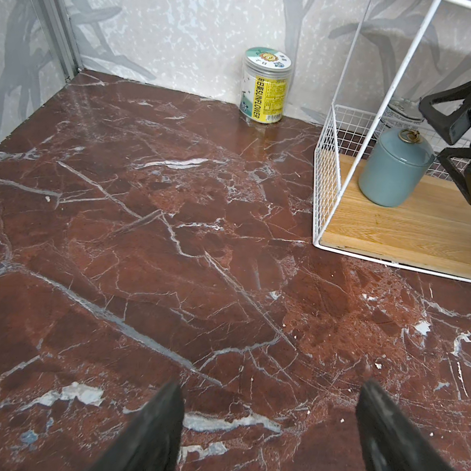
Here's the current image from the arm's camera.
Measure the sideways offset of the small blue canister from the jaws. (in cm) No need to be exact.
17 right
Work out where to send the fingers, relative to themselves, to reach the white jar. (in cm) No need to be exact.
0 left, 12 up, 43 forward
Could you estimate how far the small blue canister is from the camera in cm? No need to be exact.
34
